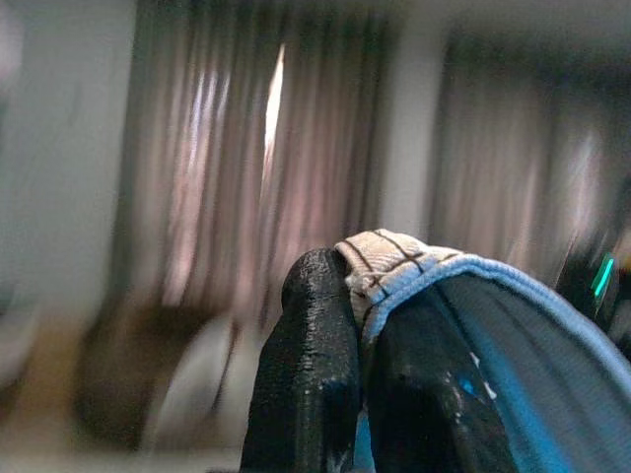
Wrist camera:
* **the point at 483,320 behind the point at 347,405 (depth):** 1 inch.
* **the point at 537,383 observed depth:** 4 inches.
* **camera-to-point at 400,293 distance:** 3 inches.
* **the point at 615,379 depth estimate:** 4 inches.
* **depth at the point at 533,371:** 4 inches.
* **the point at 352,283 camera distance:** 3 inches.
